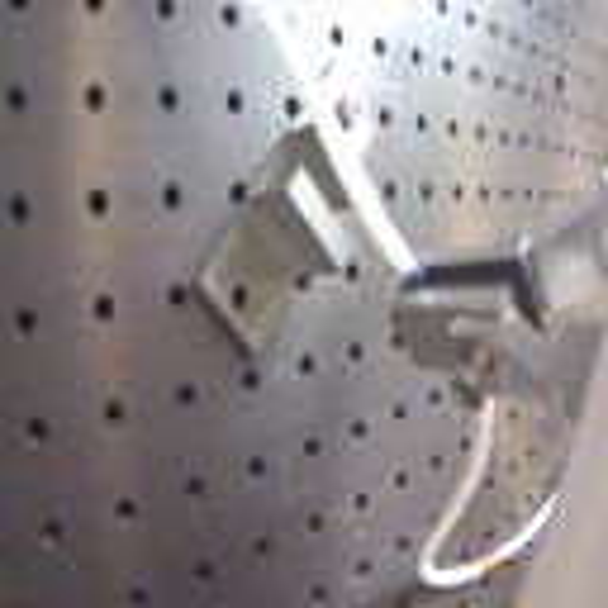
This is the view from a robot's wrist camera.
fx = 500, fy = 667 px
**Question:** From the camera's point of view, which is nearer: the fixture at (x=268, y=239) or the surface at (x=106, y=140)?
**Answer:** surface at (x=106, y=140)

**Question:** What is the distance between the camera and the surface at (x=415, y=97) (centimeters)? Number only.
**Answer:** 22.4

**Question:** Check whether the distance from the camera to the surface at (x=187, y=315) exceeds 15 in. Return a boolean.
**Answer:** False

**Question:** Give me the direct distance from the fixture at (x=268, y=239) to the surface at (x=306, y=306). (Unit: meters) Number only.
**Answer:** 0.027

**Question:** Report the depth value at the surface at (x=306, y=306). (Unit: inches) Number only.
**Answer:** 7.4

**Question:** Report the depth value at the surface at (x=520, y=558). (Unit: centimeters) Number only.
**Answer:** 30.0

